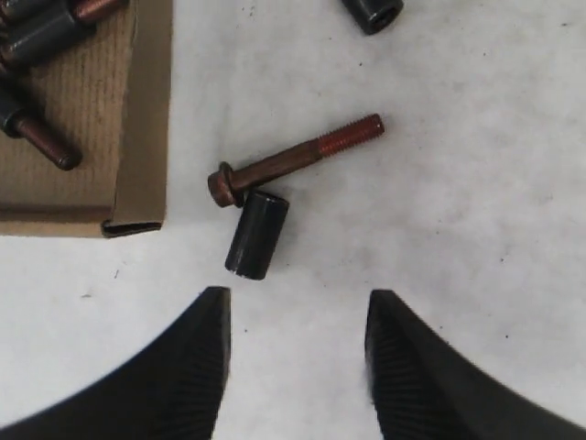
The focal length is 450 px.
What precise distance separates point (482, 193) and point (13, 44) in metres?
0.213

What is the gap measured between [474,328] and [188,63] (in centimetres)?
16.4

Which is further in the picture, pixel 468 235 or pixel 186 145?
pixel 186 145

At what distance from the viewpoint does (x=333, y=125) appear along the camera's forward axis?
18.9 centimetres

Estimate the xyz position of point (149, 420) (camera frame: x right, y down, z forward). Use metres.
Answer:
(-0.019, 0.030, 0.062)

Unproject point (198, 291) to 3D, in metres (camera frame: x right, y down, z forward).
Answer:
(-0.043, 0.041, 0.203)

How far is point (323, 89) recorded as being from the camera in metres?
0.190

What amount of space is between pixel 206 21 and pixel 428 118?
0.106 meters

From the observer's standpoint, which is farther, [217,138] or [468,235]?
[217,138]

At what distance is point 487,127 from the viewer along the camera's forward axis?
174 millimetres

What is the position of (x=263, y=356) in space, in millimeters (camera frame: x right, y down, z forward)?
(-13, 67, 196)

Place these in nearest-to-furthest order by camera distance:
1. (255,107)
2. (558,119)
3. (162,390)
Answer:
(162,390) < (558,119) < (255,107)

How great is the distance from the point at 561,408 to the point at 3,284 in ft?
0.835

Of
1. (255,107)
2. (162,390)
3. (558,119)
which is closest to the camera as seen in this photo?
(162,390)

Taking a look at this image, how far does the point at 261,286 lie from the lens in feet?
0.644

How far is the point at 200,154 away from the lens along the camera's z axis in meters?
0.203

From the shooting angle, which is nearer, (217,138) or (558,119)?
(558,119)

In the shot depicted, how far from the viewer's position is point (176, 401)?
73mm

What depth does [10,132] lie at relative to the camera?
210mm

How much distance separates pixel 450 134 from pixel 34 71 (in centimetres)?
19.7

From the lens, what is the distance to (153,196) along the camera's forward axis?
19.6 cm

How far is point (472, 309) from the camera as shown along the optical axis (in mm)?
175

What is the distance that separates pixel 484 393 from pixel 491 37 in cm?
14.6
